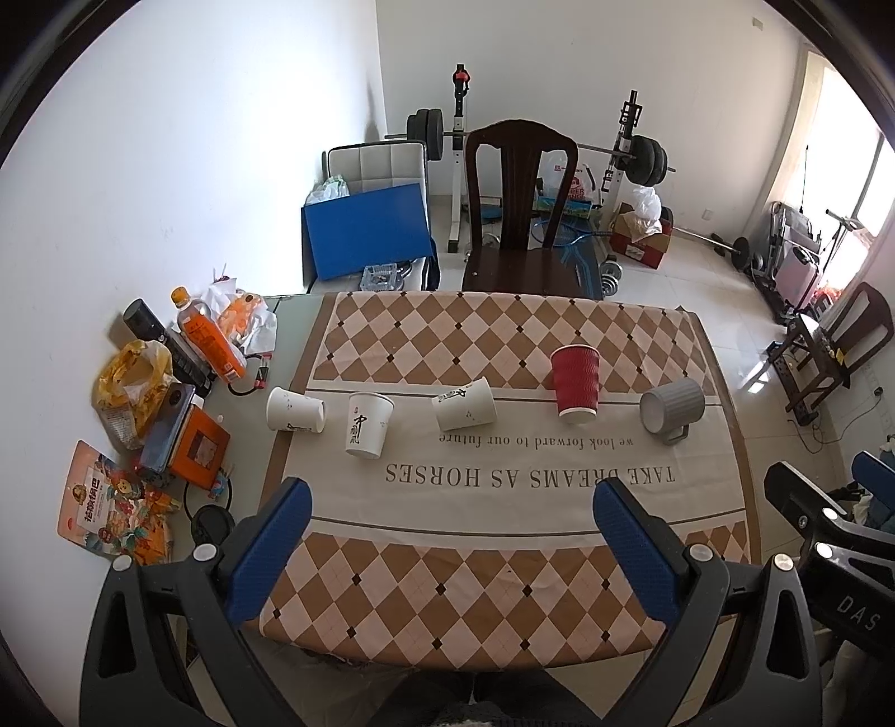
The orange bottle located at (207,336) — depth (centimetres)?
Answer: 49 cm
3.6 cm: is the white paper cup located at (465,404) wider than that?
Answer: yes
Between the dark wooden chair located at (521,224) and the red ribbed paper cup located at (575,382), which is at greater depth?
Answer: the dark wooden chair
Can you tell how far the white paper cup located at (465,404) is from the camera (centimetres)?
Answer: 51 cm
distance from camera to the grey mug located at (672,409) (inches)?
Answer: 19 in
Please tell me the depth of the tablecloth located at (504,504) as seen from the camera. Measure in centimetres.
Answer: 48 cm
